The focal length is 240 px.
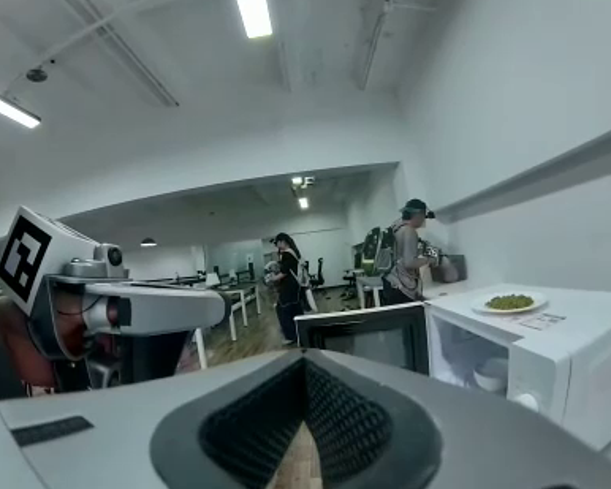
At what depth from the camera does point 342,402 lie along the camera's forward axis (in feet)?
0.25

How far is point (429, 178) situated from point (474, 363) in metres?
2.37

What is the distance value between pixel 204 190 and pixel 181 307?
3195 mm

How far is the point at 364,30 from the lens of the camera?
1.95 metres

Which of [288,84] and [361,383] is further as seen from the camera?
[288,84]

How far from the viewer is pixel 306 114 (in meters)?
2.80

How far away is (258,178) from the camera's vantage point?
2.84 m

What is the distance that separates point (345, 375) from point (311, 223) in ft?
16.32

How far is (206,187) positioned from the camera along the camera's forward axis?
2.90m

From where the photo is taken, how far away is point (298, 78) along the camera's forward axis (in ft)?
8.67

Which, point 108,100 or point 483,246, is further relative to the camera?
point 108,100

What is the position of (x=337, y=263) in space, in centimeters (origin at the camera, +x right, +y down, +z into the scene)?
(69.9, 41.2, 510.6)

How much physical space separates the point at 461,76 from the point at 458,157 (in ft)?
2.25

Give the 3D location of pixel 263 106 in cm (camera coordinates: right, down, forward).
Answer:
(-55.2, -179.5, 282.5)

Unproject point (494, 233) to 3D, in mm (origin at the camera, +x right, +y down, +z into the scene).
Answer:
(1574, -84, 1677)

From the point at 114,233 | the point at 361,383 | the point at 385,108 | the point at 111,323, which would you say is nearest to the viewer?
the point at 361,383

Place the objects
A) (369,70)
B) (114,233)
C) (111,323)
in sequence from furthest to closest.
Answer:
(114,233) > (369,70) > (111,323)

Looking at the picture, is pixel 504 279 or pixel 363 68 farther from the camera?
pixel 363 68

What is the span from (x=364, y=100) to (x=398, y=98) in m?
0.46

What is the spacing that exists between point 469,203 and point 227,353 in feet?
12.15

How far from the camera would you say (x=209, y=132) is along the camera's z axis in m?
2.85

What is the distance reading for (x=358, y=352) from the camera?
64.1cm

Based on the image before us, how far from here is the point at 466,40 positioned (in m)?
1.22
